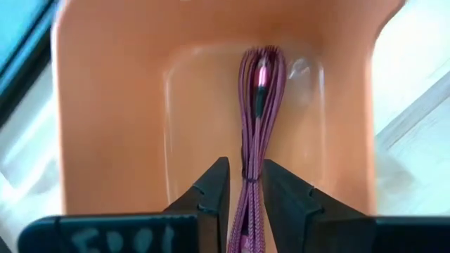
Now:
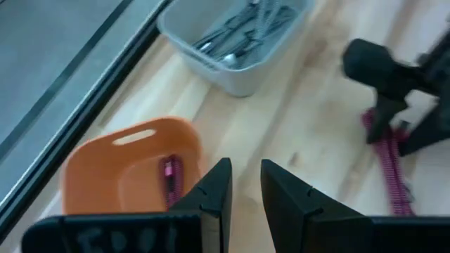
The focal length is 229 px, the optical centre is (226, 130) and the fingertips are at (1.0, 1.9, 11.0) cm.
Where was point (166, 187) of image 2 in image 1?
[253, 106]
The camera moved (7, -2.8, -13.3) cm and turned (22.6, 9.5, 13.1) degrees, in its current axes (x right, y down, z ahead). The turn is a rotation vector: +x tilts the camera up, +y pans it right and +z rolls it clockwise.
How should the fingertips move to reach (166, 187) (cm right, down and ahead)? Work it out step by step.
Match in image 1: (253, 106)
Lens distortion: small
Corrected for the turn = (253, 106) rotated by (-22.6, -9.5, -13.1) degrees = (219, 196)
Shift in x = 219 - 166 = 53 px
Pixels from centre = 219 - 226 = -7 px
Depth = (focal length × move right - pixels from centre × move ahead) / shift = (229 × 7 - (-7) × (-13.3)) / 53 = (1603 - 93.1) / 53 = 1509.9 / 53 = 28.5 cm
Right of the camera = (x - centre x) × depth / focal length = (166 - 226) × 28.5 / 229 = -7.5 cm
Down from the camera = (y - centre y) × depth / focal length = (187 - 130) × 28.5 / 229 = 7.1 cm
Offset = (right, down, depth) - fingertips = (-7.5, 7.1, 28.5) - (1.0, 1.9, 11.0) = (-8.5, 5.2, 17.5) cm
Would closing now pinch that exact spot? no
